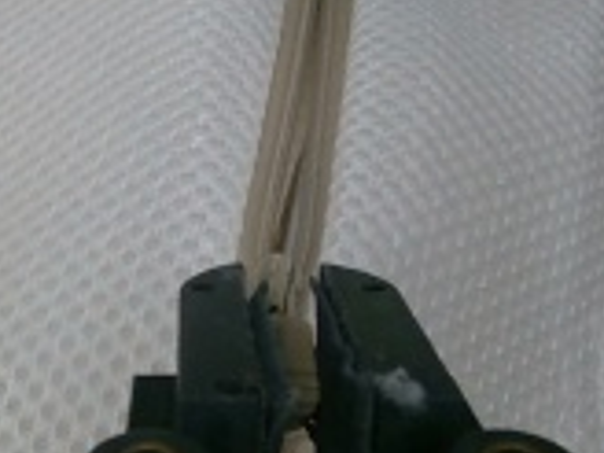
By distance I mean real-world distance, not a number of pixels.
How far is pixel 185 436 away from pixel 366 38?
119 mm

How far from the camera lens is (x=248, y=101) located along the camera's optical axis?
169 millimetres

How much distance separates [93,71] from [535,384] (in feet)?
0.363

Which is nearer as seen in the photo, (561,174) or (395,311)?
(395,311)

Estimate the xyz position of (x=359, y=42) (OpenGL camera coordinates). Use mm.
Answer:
(11, 39, -174)

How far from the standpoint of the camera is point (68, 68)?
17.2 centimetres

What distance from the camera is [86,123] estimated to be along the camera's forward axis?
0.166 m

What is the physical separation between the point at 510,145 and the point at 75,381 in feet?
0.324

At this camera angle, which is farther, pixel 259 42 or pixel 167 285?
pixel 259 42

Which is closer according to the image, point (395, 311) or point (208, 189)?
point (395, 311)

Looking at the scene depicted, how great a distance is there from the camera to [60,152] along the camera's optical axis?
6.41 inches

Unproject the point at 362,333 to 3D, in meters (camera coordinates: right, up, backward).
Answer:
(0.006, -0.012, -0.087)

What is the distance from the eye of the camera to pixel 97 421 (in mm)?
139

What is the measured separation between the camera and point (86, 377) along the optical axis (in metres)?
0.143

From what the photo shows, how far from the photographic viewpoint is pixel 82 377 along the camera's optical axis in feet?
0.468

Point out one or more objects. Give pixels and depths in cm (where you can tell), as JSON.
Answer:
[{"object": "beige zipper", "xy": [303, 93], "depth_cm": 16.8}, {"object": "white mesh bag", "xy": [46, 75]}]

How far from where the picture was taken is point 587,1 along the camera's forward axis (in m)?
0.187

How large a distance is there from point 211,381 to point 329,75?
0.340 ft
